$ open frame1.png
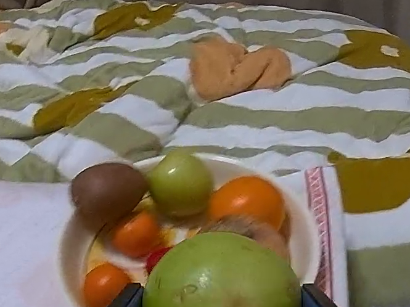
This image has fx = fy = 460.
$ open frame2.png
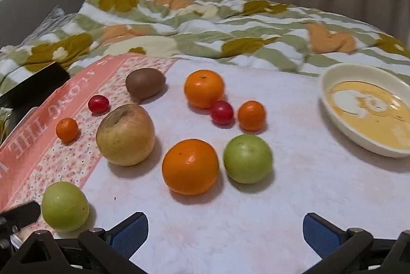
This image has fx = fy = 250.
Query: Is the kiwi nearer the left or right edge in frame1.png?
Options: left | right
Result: left
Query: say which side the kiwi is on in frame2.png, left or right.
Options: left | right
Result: left
